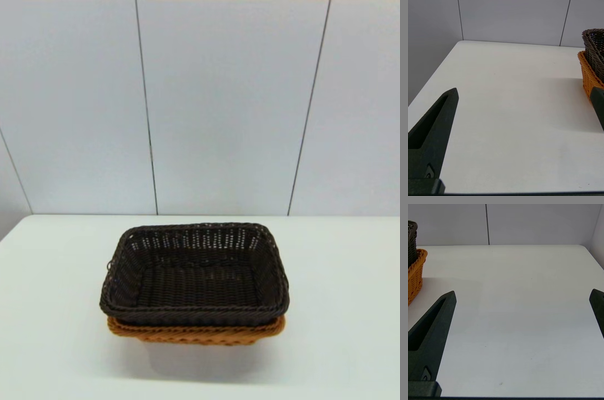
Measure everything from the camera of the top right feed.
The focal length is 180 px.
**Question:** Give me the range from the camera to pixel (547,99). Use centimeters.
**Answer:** 44.5

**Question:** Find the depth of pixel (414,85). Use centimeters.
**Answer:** 91.1

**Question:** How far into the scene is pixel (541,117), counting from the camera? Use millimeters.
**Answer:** 393

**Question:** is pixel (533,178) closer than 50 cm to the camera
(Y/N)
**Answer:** Y.

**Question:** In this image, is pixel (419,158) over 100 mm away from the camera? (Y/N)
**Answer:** N.

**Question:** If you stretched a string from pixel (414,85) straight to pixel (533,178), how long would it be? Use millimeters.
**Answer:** 832

